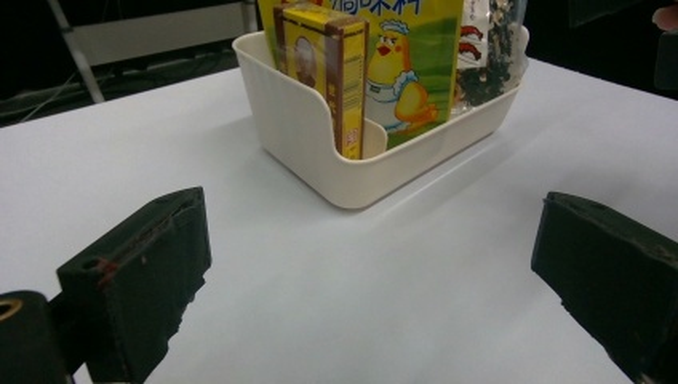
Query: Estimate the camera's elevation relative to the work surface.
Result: about 17.7 centimeters
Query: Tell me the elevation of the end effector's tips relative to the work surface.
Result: about 9.7 centimeters
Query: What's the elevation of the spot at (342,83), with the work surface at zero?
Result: about 9.3 centimeters
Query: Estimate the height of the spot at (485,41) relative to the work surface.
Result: about 8.5 centimeters
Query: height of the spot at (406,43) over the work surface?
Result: about 10.5 centimeters
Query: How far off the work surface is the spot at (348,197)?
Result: about 1.8 centimeters
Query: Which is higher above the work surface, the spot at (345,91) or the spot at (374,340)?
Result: the spot at (345,91)
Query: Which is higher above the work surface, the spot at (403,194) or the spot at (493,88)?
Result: the spot at (493,88)
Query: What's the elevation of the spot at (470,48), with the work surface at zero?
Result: about 7.9 centimeters
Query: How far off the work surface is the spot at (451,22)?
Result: about 11.9 centimeters
